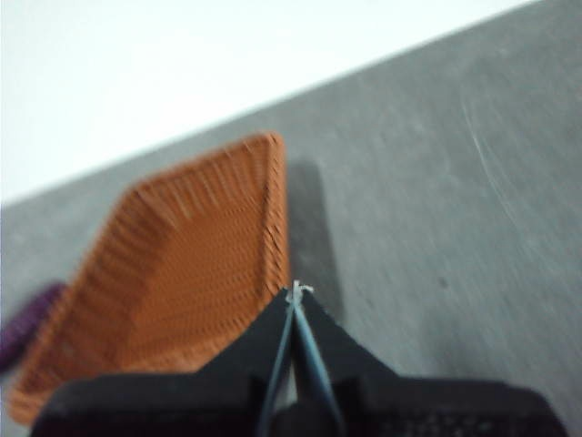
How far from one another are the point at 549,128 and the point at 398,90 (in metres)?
0.24

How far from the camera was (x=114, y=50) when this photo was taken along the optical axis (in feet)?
2.24

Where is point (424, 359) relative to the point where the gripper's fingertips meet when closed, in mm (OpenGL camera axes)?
(76, -60, -114)

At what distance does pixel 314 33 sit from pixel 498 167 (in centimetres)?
43.1

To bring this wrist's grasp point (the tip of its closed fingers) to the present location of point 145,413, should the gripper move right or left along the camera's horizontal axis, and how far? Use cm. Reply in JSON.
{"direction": "left", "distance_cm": 1.9}

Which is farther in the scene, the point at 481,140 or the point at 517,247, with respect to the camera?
the point at 481,140

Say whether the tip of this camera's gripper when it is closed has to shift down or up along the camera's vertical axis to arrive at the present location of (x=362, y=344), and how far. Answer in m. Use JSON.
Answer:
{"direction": "down", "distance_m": 0.059}

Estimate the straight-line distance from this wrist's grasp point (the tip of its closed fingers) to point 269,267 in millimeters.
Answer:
152

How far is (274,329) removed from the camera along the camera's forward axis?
9.7cm

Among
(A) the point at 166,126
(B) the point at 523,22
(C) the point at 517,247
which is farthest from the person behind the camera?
(A) the point at 166,126

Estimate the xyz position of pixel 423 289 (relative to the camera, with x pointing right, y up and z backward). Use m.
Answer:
(0.088, -0.051, -0.290)

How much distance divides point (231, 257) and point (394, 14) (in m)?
0.50

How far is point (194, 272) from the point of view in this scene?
0.39 meters

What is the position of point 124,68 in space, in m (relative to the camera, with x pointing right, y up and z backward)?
(-0.295, 0.252, -0.699)

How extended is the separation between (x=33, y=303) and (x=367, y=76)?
560mm

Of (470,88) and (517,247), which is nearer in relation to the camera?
(517,247)

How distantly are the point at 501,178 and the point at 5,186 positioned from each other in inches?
34.92

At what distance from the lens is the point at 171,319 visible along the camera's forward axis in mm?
352

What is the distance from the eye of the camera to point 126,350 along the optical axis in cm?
34.1

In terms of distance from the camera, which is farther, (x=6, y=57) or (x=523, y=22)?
(x=6, y=57)

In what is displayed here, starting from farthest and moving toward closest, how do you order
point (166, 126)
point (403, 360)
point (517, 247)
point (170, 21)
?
point (166, 126) → point (170, 21) → point (517, 247) → point (403, 360)

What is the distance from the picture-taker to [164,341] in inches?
13.06

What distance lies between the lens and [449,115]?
1.549 feet

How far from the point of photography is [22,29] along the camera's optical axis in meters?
0.66

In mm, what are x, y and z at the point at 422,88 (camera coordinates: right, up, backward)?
(168, 174, -557)

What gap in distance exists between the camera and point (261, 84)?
2.357 ft

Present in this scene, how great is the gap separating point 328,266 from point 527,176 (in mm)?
182
